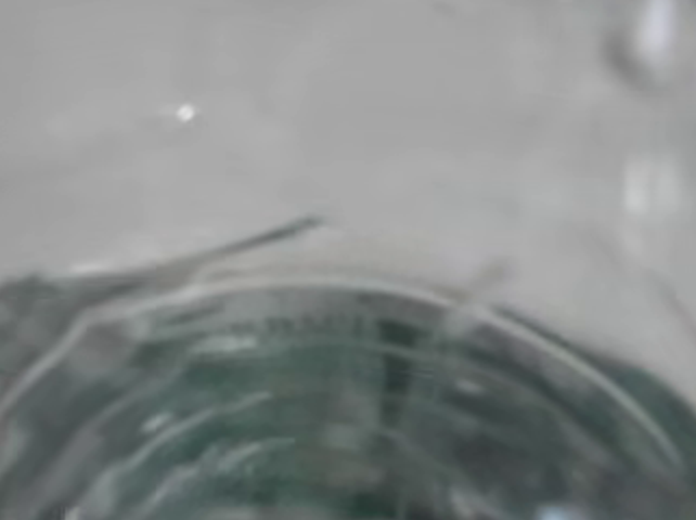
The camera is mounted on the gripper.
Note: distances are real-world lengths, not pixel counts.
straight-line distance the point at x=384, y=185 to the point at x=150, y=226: 0.077 metres.
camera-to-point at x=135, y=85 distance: 0.358 metres.
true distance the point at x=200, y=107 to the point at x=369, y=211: 0.077 metres.
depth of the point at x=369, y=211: 0.310 metres.
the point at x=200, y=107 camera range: 0.351 metres.
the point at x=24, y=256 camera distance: 0.262 metres.
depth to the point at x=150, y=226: 0.286 metres.
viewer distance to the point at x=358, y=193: 0.318 metres.
